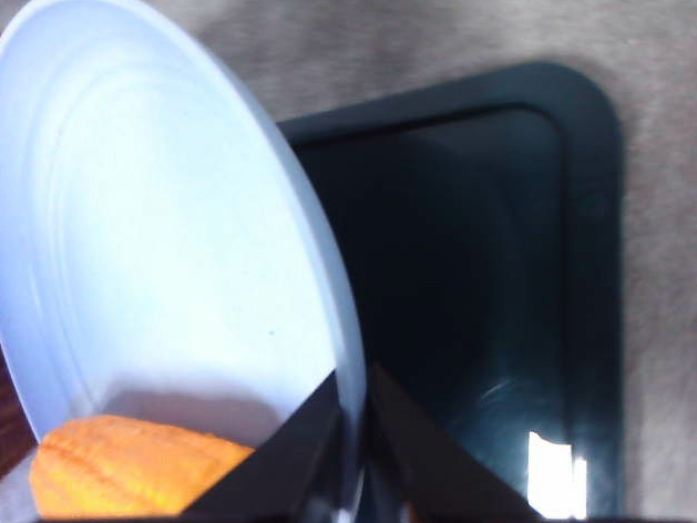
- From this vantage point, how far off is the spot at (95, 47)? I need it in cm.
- 14.5 cm.
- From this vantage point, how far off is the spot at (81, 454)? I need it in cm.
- 17.1 cm.
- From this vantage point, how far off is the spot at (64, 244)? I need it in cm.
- 20.8 cm.
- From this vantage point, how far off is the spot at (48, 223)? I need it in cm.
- 20.8 cm.
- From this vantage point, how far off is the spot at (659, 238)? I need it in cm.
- 12.2 cm.
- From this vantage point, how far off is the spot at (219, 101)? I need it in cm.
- 12.6 cm.
